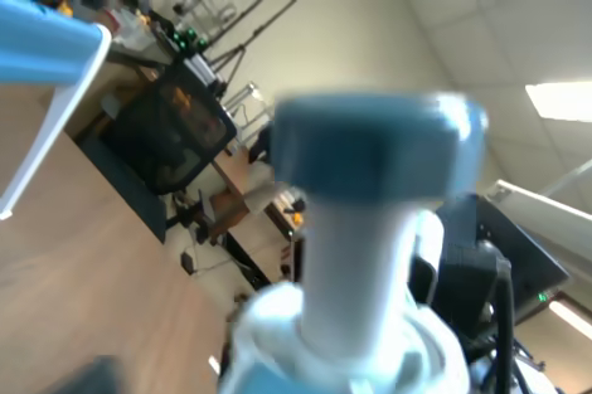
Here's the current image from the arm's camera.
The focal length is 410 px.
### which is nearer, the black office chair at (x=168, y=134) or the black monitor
the black monitor

